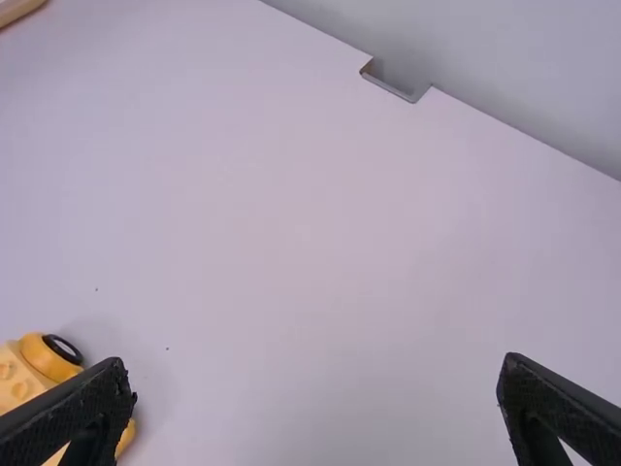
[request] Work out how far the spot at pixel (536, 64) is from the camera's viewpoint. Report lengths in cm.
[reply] 31
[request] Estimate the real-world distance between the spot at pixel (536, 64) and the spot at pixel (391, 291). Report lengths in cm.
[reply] 22
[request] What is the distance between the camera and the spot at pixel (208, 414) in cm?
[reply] 23
